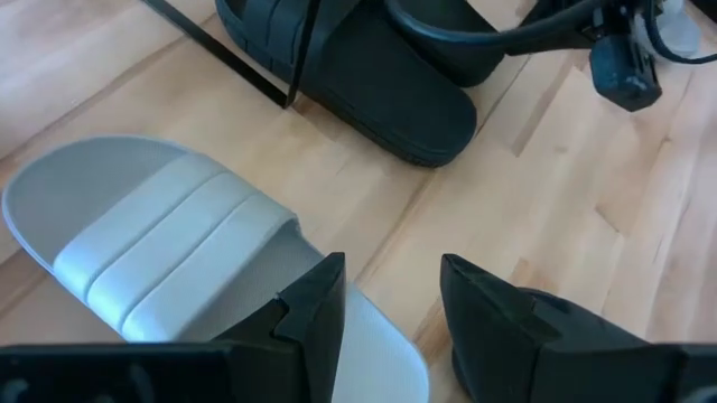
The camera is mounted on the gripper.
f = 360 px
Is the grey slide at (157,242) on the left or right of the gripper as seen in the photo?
left
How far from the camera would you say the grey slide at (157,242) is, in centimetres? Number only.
17.7
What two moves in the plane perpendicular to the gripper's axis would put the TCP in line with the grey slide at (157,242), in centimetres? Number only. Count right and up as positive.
[-11.0, -2.2]
